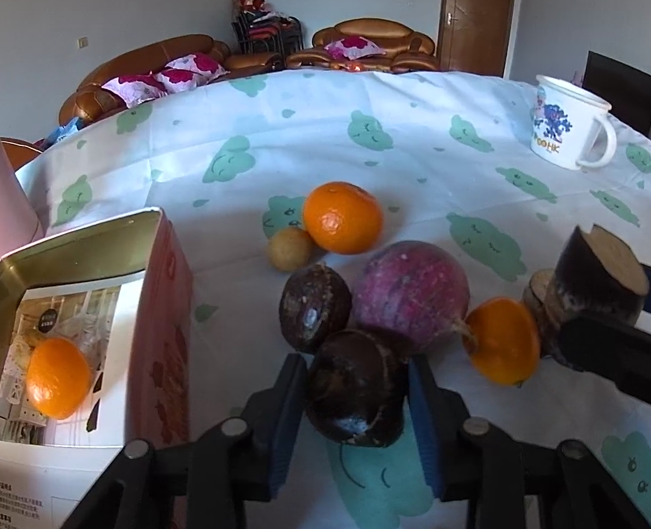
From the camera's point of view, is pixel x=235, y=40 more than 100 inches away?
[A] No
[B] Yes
B
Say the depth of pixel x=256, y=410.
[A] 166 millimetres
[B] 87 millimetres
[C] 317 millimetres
B
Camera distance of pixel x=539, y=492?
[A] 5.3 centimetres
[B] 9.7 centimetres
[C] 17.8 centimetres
A
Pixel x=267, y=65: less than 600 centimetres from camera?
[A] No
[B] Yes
B
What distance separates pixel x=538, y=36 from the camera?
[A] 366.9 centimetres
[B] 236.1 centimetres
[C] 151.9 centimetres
B
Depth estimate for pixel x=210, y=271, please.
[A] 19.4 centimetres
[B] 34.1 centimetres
A
